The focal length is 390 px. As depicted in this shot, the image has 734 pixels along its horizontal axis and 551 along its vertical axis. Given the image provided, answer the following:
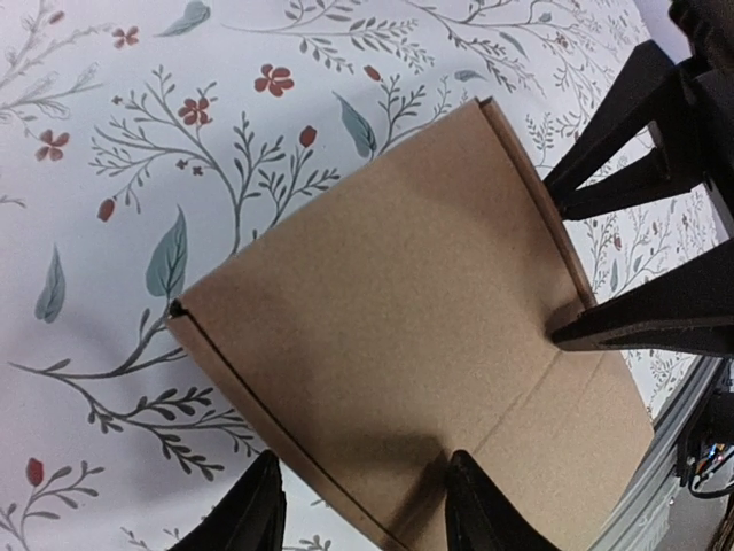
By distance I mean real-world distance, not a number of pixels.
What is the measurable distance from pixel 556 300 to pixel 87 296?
0.520 feet

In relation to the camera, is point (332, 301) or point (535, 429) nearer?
point (332, 301)

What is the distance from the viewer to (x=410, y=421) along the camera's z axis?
9.0 centimetres

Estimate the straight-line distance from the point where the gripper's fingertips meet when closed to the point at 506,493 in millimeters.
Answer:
46

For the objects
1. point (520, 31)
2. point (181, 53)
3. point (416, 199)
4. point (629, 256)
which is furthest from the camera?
point (629, 256)

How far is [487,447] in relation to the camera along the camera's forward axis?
0.099 m

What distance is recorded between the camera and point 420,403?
0.092 meters

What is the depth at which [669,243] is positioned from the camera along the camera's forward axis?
0.949ft

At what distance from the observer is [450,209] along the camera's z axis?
0.334 feet

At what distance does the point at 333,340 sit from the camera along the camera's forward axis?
0.274 feet

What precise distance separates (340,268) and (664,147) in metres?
0.120

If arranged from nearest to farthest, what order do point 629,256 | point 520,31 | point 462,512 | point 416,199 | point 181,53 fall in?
point 462,512
point 416,199
point 181,53
point 520,31
point 629,256

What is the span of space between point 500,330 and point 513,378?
0.015 m

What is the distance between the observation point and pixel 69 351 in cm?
10.6

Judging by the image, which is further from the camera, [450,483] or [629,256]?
[629,256]

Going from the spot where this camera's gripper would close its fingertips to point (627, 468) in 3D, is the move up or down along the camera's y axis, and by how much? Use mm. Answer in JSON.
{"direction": "down", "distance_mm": 34}

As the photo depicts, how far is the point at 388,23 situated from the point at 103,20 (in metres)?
0.138

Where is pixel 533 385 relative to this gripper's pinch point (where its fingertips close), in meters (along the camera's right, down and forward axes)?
(0.052, -0.017, 0.016)

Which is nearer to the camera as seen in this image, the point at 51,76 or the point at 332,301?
the point at 332,301

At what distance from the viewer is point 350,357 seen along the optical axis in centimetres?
8.5

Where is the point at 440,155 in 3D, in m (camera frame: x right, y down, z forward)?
(0.021, -0.031, 0.102)

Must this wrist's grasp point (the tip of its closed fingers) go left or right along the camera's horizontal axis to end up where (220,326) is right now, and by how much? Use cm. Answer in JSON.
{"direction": "left", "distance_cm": 2.9}

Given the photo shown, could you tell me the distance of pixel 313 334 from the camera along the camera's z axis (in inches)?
3.21

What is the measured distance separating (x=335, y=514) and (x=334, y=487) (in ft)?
0.256

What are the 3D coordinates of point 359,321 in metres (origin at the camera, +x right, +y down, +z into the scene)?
(-0.001, 0.012, 0.087)

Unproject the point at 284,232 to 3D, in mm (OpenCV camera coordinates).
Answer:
(-17, -8, 81)

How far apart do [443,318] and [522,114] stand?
0.564 ft
